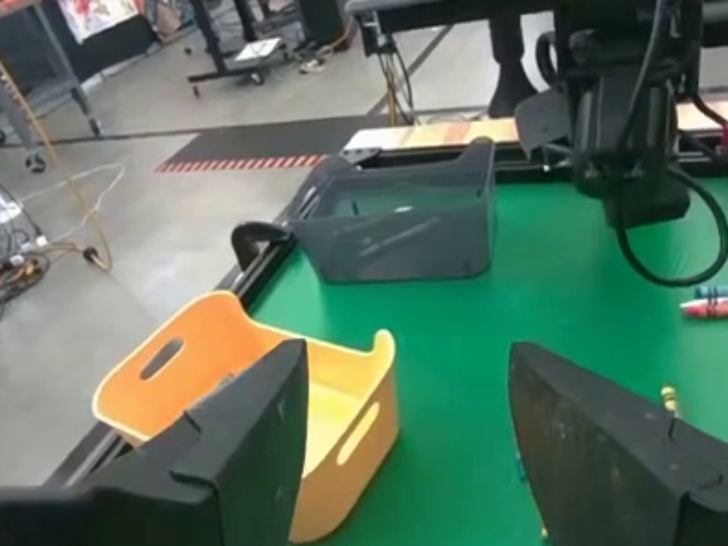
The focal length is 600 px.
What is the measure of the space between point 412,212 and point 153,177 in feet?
10.336

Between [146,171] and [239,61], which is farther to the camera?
[239,61]

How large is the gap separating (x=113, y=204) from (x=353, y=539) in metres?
3.185

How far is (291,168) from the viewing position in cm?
298.6

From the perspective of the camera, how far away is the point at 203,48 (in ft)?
17.351

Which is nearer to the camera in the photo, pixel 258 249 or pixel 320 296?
pixel 320 296

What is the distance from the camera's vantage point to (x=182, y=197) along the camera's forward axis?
304.0cm

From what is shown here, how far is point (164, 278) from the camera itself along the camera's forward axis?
2.439 meters

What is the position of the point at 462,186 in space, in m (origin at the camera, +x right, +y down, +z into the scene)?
(0.104, -0.092, 0.635)

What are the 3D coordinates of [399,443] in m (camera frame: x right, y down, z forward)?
(0.025, 0.123, 0.430)

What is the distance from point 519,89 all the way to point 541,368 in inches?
115.11

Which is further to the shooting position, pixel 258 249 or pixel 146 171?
pixel 146 171

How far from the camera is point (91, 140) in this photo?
420.7 centimetres

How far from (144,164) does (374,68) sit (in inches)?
62.18

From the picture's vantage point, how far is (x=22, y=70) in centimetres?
410.2

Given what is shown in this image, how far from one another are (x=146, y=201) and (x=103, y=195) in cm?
39.5

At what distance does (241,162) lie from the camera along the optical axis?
10.471 ft

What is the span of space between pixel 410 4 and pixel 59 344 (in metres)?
1.932

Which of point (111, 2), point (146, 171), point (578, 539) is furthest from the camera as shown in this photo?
point (111, 2)

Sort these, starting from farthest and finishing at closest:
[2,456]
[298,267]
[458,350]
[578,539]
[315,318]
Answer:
[2,456] → [298,267] → [315,318] → [458,350] → [578,539]

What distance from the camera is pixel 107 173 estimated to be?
3.581 meters

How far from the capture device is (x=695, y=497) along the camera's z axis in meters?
0.058

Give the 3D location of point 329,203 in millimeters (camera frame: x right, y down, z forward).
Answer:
(-40, -80, 682)
